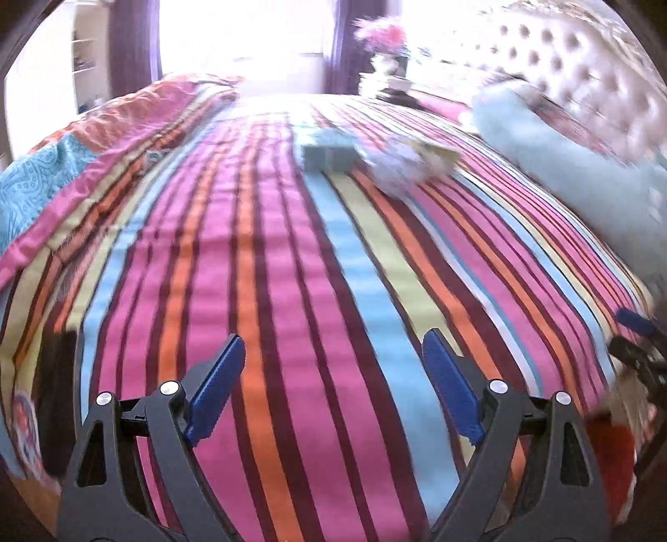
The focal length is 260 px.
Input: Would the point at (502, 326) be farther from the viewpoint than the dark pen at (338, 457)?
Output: Not in this picture
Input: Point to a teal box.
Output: (327, 152)
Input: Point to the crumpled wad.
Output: (400, 169)
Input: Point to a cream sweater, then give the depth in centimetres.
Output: No cream sweater in view
